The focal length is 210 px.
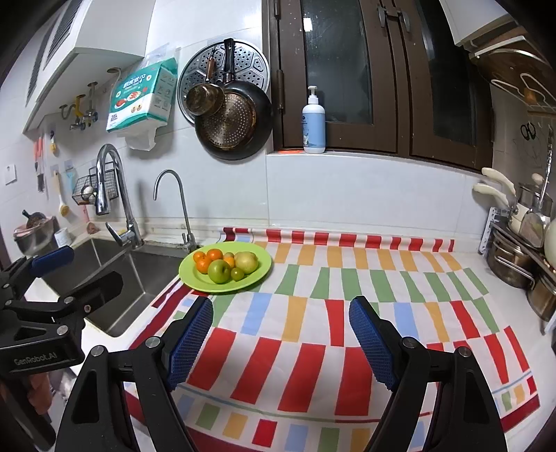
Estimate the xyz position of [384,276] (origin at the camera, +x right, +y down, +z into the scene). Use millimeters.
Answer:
(235, 85, 441)

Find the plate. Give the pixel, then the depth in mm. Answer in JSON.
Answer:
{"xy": [258, 275], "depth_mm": 444}

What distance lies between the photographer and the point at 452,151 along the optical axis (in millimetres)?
459

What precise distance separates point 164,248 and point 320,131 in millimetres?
596

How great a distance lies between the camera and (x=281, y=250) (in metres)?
0.572

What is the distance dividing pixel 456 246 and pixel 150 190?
1048 millimetres

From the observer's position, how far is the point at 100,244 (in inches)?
27.37

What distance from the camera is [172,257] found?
0.592m

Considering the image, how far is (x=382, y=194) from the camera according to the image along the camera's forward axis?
51.8 centimetres

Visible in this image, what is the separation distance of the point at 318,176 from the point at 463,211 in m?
0.467

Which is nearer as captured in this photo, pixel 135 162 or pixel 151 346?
pixel 151 346

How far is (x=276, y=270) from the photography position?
0.487 metres

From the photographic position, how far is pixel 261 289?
42.5 cm

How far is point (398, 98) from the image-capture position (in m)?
0.444

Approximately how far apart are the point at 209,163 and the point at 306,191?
29.7cm

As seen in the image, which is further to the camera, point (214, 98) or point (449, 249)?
point (449, 249)

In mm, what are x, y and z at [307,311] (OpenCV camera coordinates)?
(47, 128, 365)

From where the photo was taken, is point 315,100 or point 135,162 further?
point 135,162
